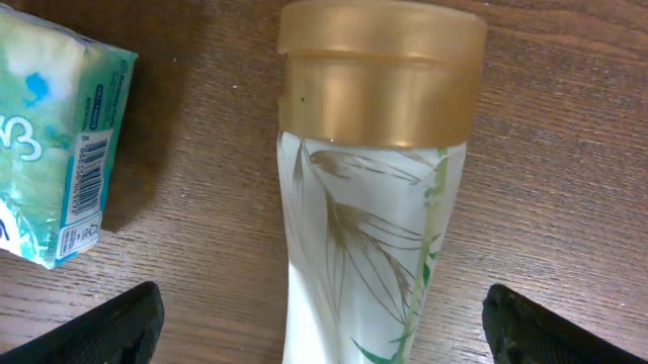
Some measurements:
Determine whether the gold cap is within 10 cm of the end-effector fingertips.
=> Yes.
